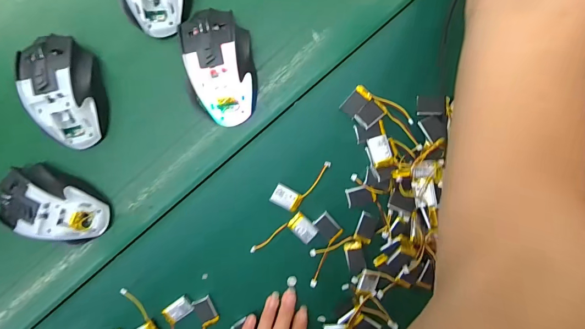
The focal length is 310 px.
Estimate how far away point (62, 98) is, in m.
0.32
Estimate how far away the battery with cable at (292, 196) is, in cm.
35.0
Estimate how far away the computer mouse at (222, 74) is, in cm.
32.9
